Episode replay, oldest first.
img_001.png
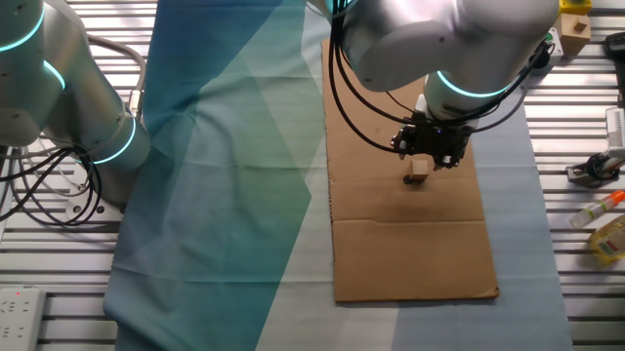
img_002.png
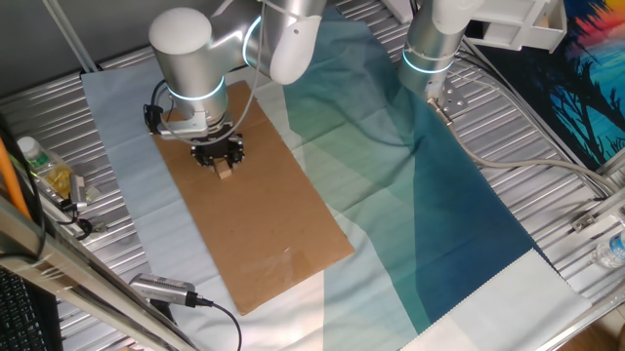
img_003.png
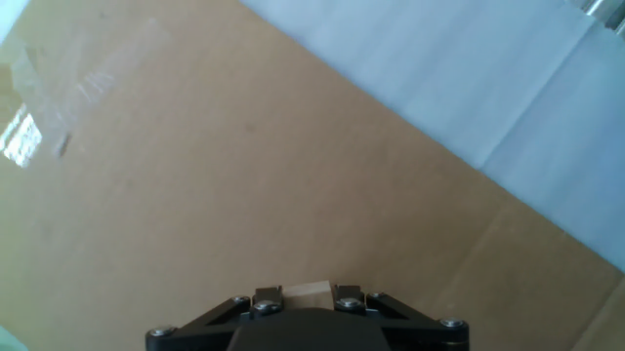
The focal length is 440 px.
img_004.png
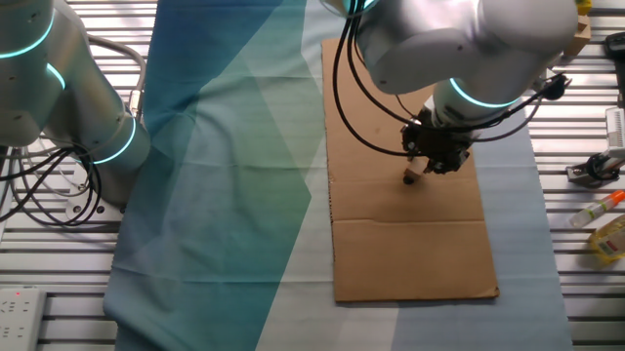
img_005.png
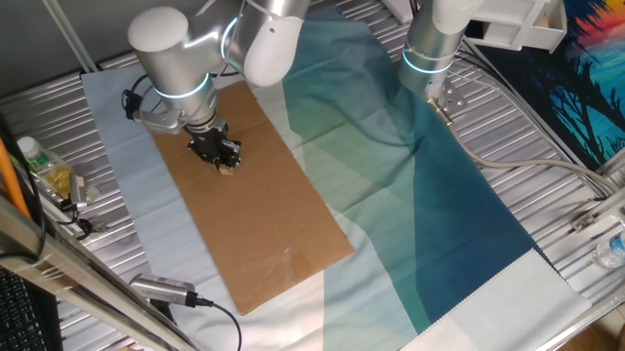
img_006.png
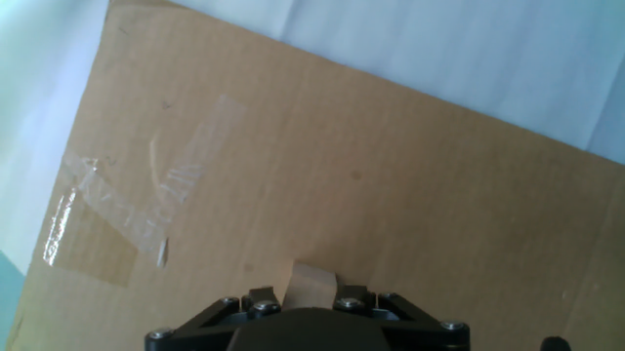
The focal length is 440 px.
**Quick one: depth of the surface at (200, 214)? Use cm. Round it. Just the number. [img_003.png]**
23

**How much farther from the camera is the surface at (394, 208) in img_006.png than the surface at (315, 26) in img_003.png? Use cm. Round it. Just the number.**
5

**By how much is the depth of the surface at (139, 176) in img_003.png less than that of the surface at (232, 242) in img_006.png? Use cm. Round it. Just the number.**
6

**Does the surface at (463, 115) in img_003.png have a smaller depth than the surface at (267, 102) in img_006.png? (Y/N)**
Y

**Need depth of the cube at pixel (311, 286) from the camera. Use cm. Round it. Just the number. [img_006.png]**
24

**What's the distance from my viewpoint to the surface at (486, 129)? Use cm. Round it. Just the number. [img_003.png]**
23

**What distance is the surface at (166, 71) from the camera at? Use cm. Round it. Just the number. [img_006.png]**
28

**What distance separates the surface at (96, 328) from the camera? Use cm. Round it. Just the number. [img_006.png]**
29

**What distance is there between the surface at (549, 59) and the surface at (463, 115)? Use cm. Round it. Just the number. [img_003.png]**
5

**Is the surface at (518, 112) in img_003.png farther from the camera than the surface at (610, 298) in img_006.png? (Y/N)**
N

